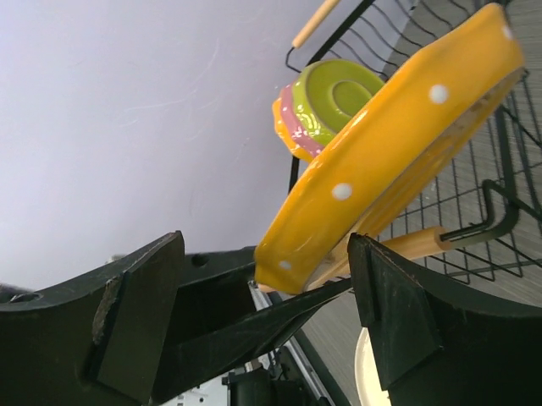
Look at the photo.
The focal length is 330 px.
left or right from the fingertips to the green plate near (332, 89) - Right.
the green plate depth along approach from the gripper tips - 39cm.
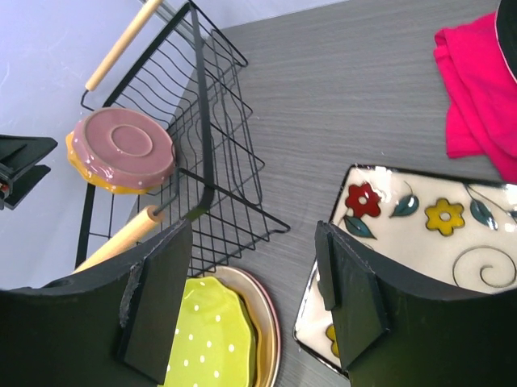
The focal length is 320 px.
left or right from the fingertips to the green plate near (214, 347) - Left.
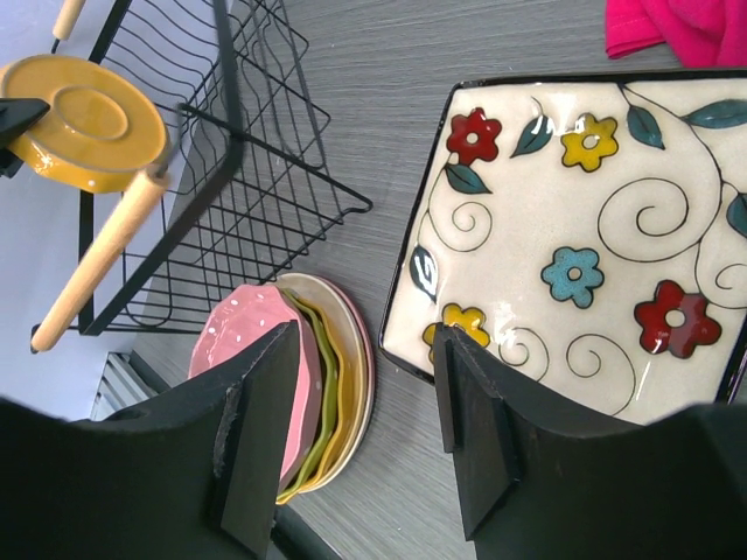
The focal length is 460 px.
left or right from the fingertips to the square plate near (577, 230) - Right.
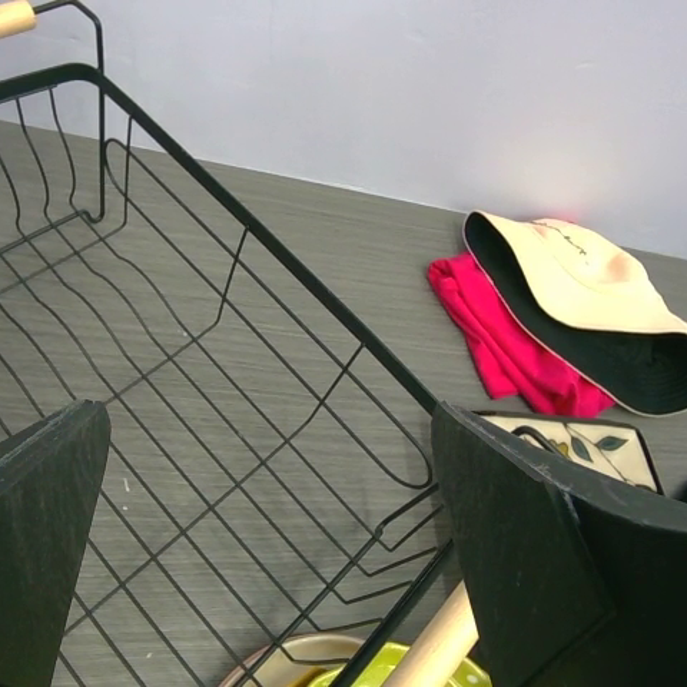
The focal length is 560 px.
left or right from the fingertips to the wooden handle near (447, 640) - Right.
